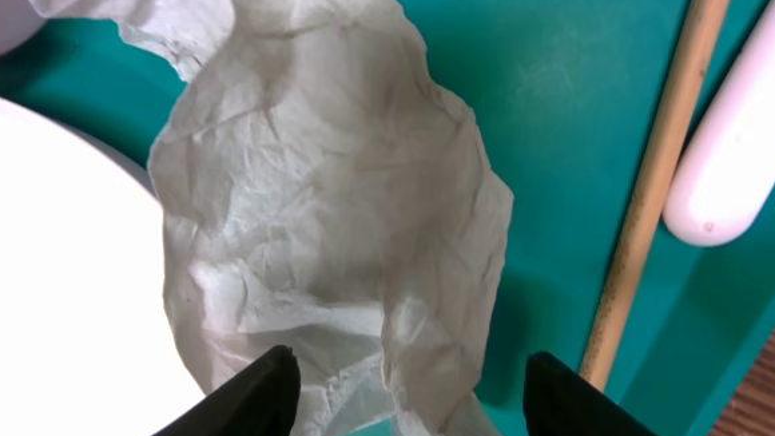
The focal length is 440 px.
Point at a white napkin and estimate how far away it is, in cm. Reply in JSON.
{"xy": [336, 199], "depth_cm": 9.5}
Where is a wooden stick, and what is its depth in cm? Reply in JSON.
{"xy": [707, 10], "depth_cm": 9.7}
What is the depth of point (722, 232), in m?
0.11
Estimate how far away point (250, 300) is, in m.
0.10
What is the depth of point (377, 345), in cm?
10.7
